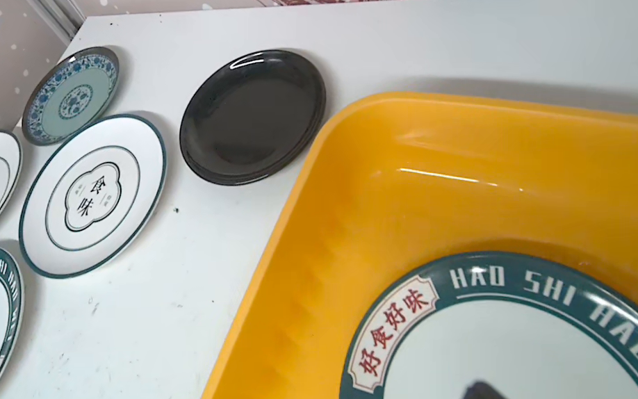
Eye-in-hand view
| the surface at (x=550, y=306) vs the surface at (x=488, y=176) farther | The surface at (x=488, y=176) |
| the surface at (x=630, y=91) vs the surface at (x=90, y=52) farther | The surface at (x=90, y=52) |
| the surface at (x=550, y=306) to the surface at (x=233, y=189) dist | 25.0 cm |
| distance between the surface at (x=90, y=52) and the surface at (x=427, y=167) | 46.3 cm |
